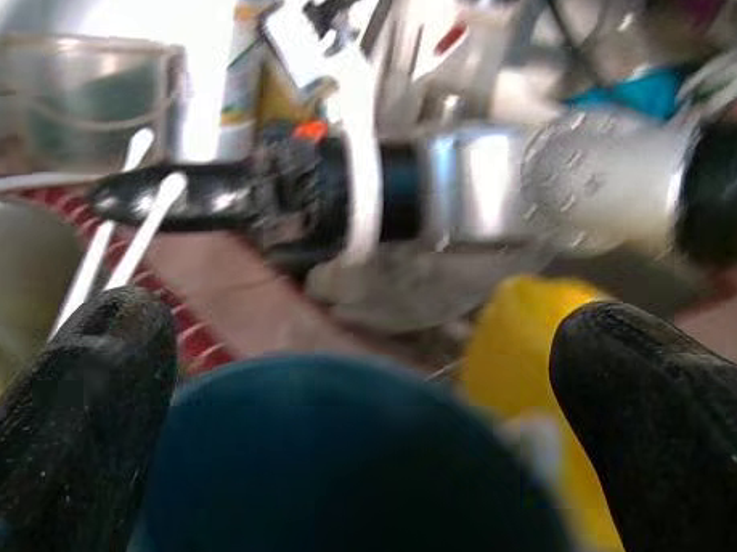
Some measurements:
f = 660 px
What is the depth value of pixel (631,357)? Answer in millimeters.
85 millimeters or so.
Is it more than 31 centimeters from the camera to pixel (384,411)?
no
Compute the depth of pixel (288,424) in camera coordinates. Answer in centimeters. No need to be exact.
16 centimeters.
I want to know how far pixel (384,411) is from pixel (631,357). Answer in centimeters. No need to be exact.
Around 9 centimeters, point to point.
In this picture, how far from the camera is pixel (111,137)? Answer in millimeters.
About 436 millimeters.
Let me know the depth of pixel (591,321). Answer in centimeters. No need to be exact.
10 centimeters.
